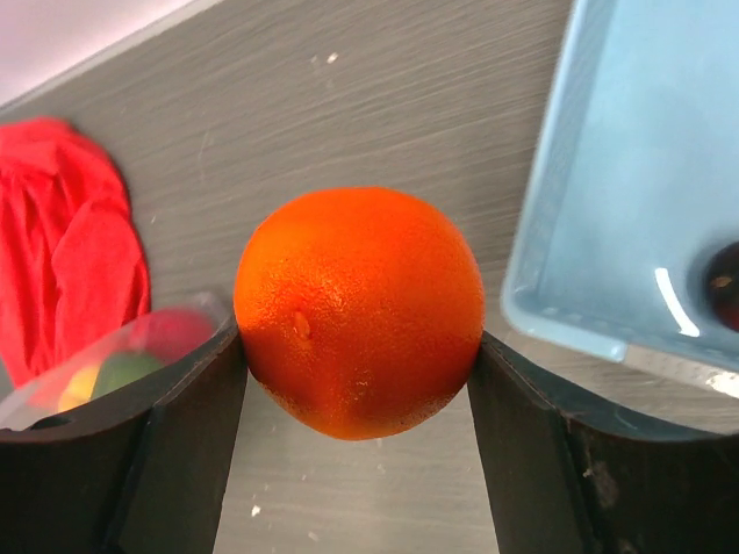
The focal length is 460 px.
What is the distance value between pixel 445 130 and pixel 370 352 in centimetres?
28.2

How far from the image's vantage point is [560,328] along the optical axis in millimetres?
242

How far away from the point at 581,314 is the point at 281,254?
0.249m

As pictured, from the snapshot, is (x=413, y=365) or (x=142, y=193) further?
(x=142, y=193)

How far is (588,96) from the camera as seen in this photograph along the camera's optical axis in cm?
30.8

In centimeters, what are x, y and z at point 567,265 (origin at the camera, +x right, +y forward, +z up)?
(13.5, 31.2, 0.8)

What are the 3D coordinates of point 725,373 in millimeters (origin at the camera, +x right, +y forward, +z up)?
(163, 208, -44)

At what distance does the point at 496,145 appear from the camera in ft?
1.111

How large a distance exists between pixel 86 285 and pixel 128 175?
13.3 centimetres

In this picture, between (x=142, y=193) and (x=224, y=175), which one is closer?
(x=224, y=175)

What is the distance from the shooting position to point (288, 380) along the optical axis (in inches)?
4.83

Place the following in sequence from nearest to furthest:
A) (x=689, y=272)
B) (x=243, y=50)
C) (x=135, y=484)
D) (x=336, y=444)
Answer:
(x=135, y=484), (x=689, y=272), (x=336, y=444), (x=243, y=50)

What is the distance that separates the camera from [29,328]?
0.551 metres

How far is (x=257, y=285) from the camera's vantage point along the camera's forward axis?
12.4 cm

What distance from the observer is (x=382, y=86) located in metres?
0.382

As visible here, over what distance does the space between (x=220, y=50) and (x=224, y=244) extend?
201mm

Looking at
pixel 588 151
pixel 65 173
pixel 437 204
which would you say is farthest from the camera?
pixel 65 173

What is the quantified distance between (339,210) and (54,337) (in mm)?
563

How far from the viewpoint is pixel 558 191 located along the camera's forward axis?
0.296 m

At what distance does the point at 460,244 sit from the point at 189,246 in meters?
0.404

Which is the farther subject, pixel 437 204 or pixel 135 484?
pixel 437 204

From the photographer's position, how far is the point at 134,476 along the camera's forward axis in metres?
0.072

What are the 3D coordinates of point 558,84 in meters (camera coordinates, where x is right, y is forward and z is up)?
(0.100, 0.242, 0.102)
